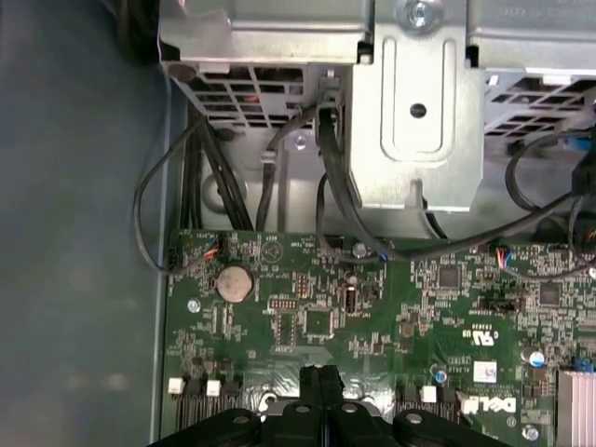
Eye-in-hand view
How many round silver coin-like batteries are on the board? Just one
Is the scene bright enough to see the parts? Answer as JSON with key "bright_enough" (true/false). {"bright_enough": true}
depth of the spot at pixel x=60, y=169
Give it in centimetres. 12
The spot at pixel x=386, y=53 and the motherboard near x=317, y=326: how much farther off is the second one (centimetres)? 8
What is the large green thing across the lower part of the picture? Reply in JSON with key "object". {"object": "circuit board"}
